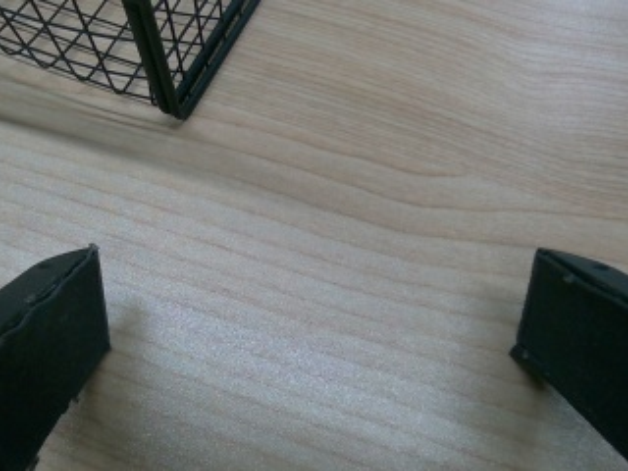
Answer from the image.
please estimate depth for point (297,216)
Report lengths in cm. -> about 11.1 cm
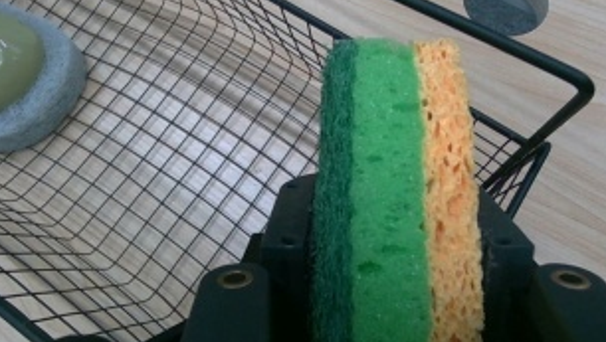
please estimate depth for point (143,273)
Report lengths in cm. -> about 22.2 cm
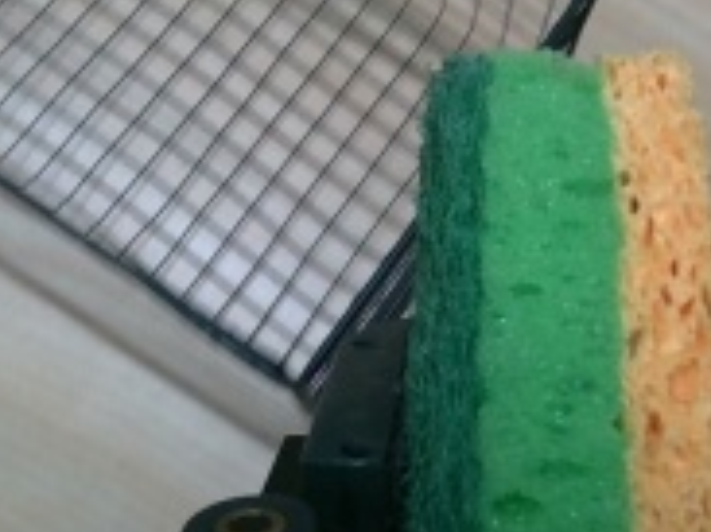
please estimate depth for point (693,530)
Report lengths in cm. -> about 6.1 cm
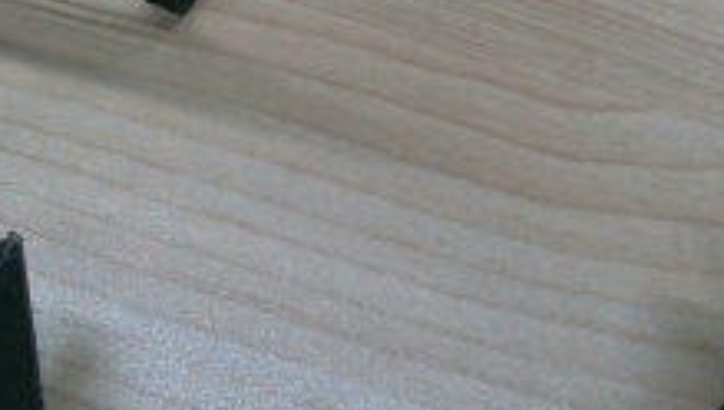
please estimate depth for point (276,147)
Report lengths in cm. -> about 11.4 cm
